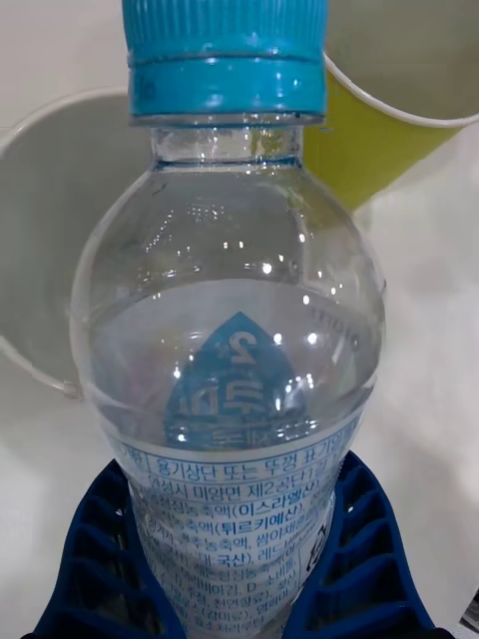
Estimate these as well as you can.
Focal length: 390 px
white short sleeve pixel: no white short sleeve visible
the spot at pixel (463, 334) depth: 20.7 inches
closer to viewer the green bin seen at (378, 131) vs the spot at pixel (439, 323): the green bin seen at (378, 131)
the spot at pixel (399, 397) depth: 19.3 inches
